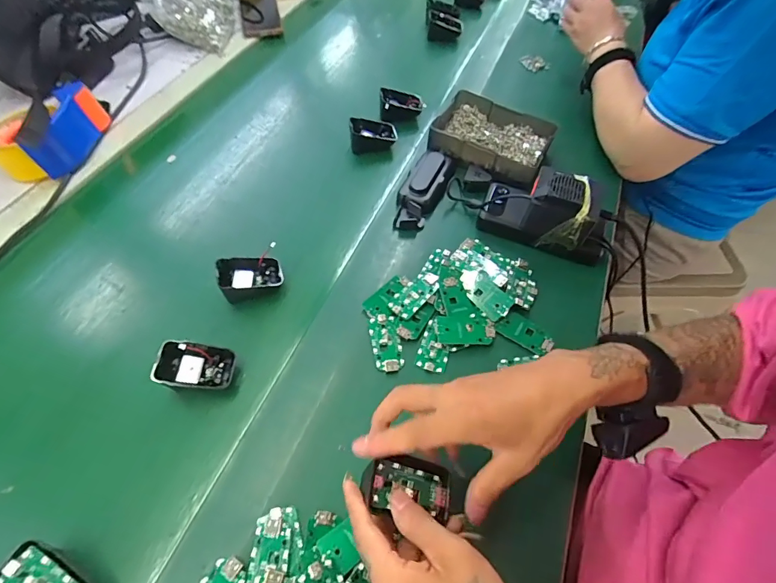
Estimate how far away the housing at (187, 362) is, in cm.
40.8
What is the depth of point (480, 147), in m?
0.591
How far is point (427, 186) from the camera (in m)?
0.547
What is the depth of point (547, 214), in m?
0.473
